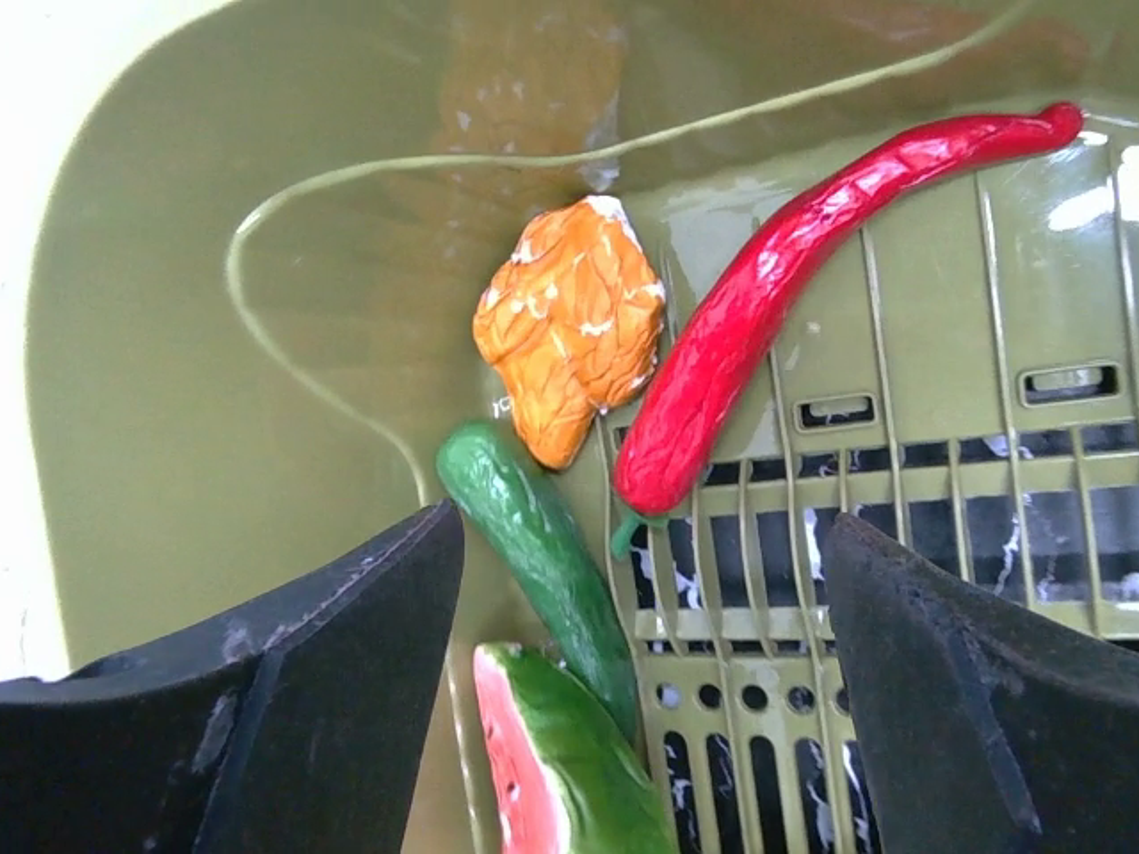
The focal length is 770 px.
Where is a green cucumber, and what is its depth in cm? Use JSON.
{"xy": [509, 499], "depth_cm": 24.5}
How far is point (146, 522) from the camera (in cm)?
17.2
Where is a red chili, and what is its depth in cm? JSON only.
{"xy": [734, 324], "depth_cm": 21.0}
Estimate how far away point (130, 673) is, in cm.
7.2
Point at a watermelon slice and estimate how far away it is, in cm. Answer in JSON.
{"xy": [577, 799], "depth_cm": 21.4}
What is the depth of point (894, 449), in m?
0.226
